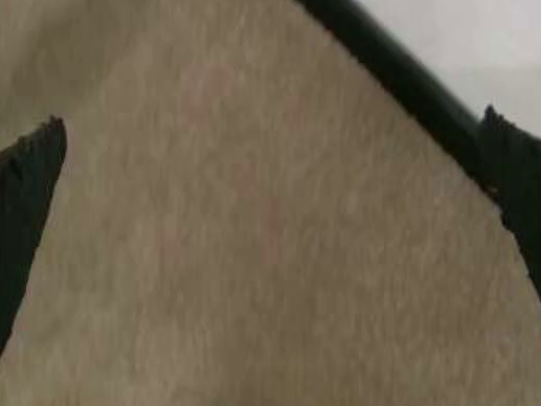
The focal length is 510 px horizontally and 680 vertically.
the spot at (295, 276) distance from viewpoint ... 51.1 centimetres
